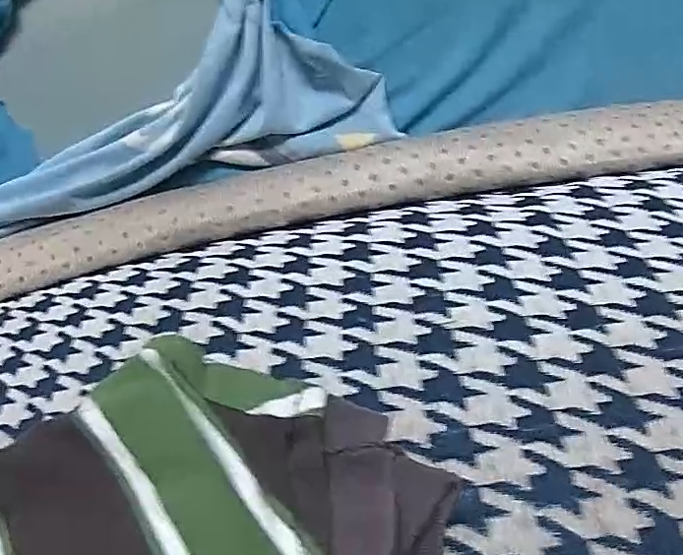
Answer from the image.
**Estimate how far from the lens the spot at (386, 164) is. Reply in plain English.**
I'd say 32.9 centimeters.

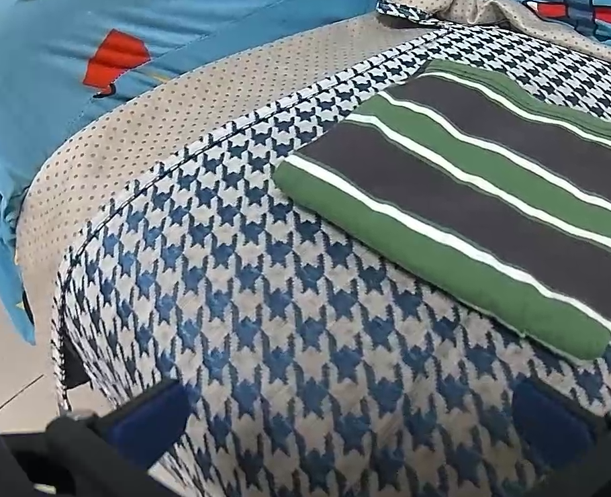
**Estimate how far from the lens the spot at (123, 276) is. Reply in plain English.**
I'd say 29.1 centimeters.

